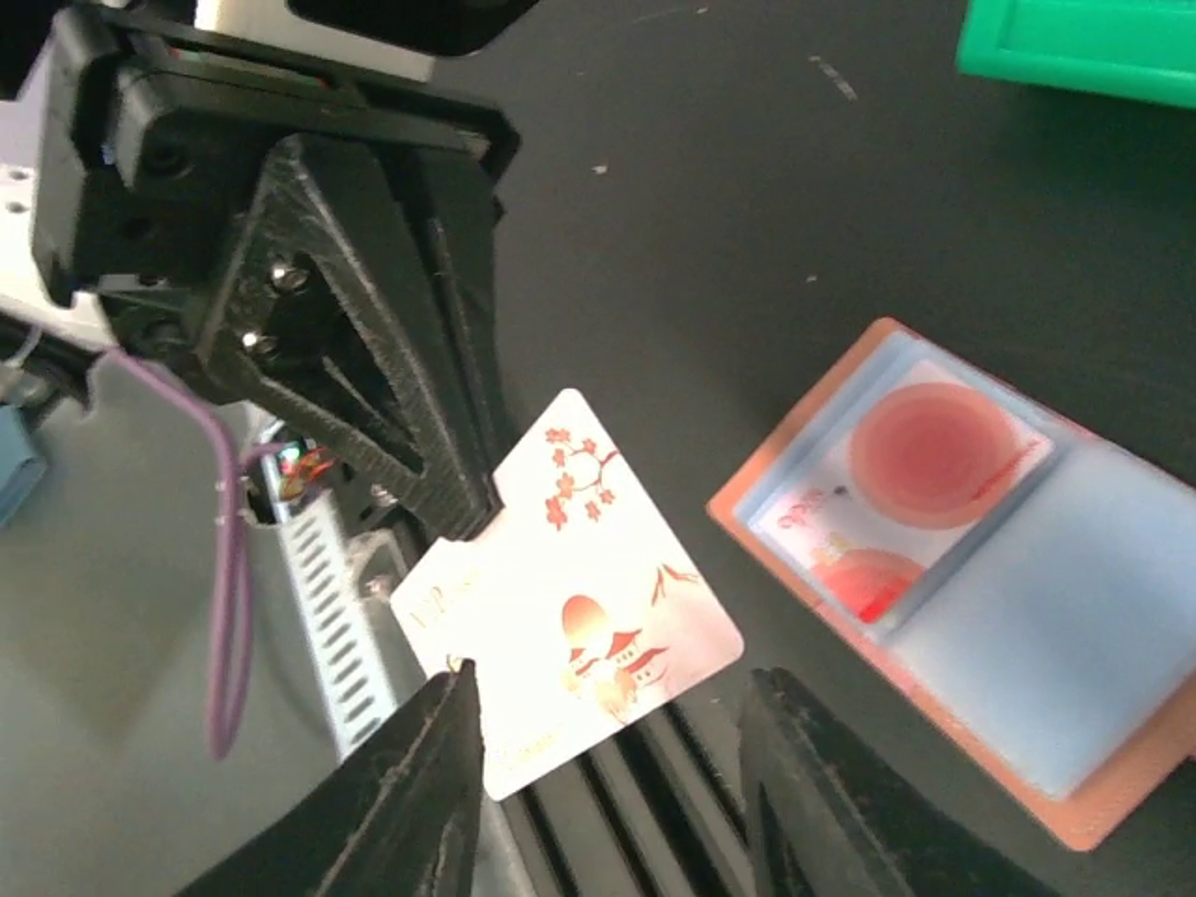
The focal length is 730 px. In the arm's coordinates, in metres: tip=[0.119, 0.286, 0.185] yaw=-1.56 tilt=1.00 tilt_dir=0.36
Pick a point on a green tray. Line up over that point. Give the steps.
Green tray: pixel (1124, 47)
Going straight down, the gripper lands at: (868, 767)
Offset right in the picture ~ 0.126 m
Offset up in the picture ~ 0.220 m
Picture right, in the arm's axes = (cos(yaw), sin(yaw)) = (cos(-1.56), sin(-1.56)) = (0.011, -1.000)
Picture up, in the arm's axes = (-sin(yaw), cos(yaw)) = (1.000, 0.011)
Move = offset right * picture right + offset up * picture up = 0.126 * (0.011, -1.000) + 0.220 * (1.000, 0.011) = (0.221, -0.124) m
New position = tip + move = (0.119, 0.286) + (0.221, -0.124) = (0.340, 0.162) m
Distance to move = sqrt(0.221**2 + (-0.124)**2) = 0.253 m
Lined up before moving (within 0.02 m)? 0.253 >= 0.02, so no
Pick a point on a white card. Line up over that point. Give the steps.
White card: pixel (587, 617)
Going straight down, the gripper lands at: (868, 767)
Offset right in the picture ~ -0.018 m
Offset up in the picture ~ 0.019 m
Picture right, in the arm's axes = (cos(yaw), sin(yaw)) = (cos(-1.56), sin(-1.56)) = (0.011, -1.000)
Picture up, in the arm's axes = (-sin(yaw), cos(yaw)) = (1.000, 0.011)
Move = offset right * picture right + offset up * picture up = -0.018 * (0.011, -1.000) + 0.019 * (1.000, 0.011) = (0.019, 0.018) m
New position = tip + move = (0.119, 0.286) + (0.019, 0.018) = (0.138, 0.304) m
Distance to move = sqrt(0.019**2 + 0.018**2) = 0.026 m
Lined up before moving (within 0.02 m)? 0.026 >= 0.02, so no
